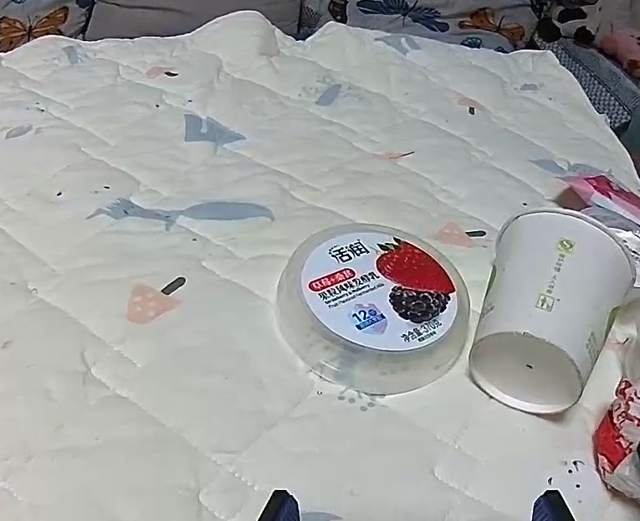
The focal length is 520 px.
### Depth of the point at x=125, y=336 from the viewer in cm? Roughly is fine.
22

### farther from camera: the point at x=78, y=256 than the point at x=275, y=452? Yes or no?
Yes.

### How do the point at x=102, y=80 and the point at x=313, y=169 compare, which is closer to the camera?
point at x=313, y=169

### Does the point at x=141, y=167 sit beyond the 10 centimeters mark from the camera? Yes or no?
Yes.

